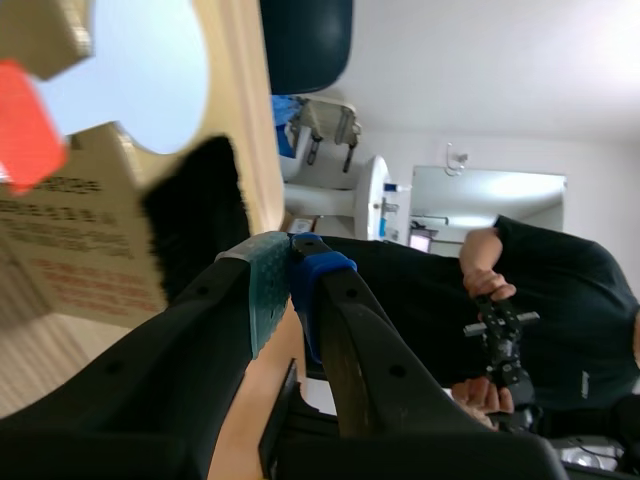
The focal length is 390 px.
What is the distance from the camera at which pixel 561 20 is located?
1.219 meters

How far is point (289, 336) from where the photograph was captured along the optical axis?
0.733 metres

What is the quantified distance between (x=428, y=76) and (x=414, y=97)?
0.186 m

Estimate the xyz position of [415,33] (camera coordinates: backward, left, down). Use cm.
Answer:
(-141.9, -32.6, -74.8)

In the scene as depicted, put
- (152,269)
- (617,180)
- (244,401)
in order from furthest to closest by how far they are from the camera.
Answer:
(617,180) > (244,401) > (152,269)

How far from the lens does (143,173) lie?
0.154m

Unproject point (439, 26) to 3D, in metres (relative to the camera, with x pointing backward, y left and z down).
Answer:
(-1.362, -0.398, -0.743)

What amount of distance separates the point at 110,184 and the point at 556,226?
2.342 m

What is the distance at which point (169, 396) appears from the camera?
6.9 centimetres

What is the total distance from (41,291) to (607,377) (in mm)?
1056

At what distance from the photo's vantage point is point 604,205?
190.6 cm

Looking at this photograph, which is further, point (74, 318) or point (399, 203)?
point (399, 203)

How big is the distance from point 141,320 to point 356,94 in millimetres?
1883

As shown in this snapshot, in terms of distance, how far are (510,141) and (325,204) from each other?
3.447 ft

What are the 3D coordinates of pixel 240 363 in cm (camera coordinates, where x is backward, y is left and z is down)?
(-9.9, 2.2, 3.2)

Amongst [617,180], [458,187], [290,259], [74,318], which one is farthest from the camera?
[458,187]

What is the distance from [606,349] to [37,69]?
3.541ft

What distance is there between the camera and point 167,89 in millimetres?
159

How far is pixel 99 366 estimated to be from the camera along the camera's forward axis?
2.52 inches

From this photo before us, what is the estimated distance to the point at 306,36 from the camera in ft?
2.043

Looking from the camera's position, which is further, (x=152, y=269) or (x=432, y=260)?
(x=432, y=260)

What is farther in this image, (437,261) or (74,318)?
(437,261)

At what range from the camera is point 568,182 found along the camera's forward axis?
195.8 centimetres
